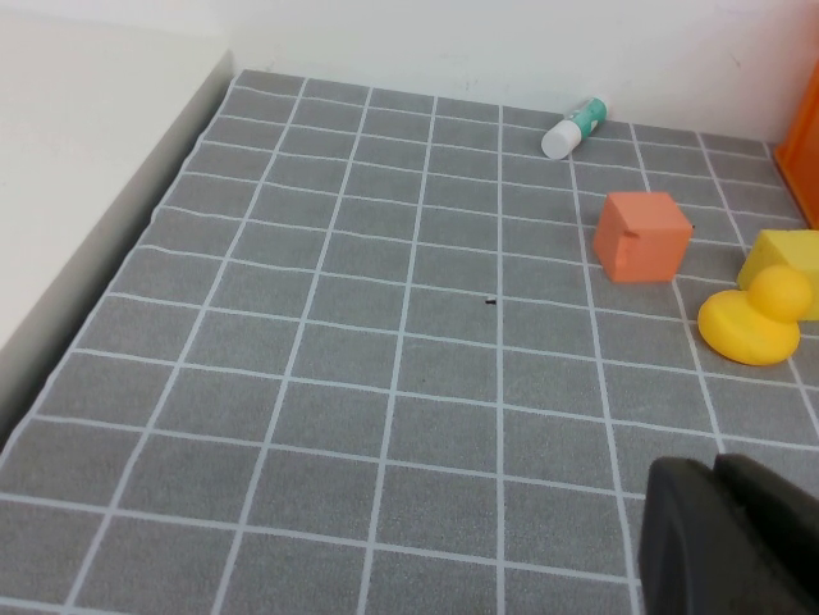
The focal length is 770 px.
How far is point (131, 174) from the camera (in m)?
0.440
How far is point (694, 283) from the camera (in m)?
0.430
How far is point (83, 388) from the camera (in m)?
0.332
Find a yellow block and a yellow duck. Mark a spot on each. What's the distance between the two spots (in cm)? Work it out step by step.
Yellow block: pixel (795, 249), depth ~ 39.8 cm
Yellow duck: pixel (749, 326), depth ~ 37.3 cm
Gap across the image ~ 5.2 cm
Depth gap = 39.8 - 37.3 = 2.5 cm
Straight-line distance = sqrt(gap across the image**2 + depth gap**2) = sqrt(5.2**2 + 2.5**2) = 5.8 cm
